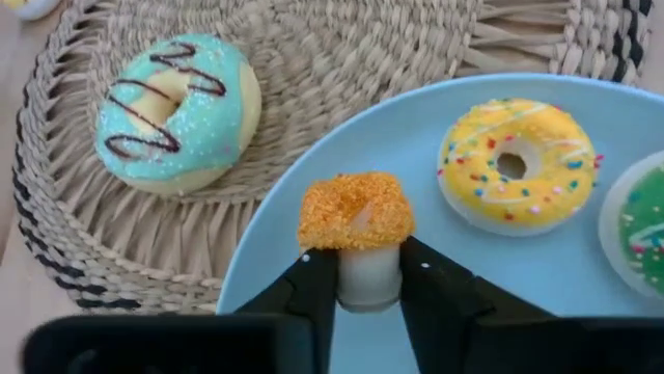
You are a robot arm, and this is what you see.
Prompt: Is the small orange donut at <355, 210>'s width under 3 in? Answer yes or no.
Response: yes

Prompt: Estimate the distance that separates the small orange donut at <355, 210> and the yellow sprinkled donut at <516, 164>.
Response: Close to 2.2 in.

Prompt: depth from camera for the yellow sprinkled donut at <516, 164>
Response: It's about 4.3 in away.

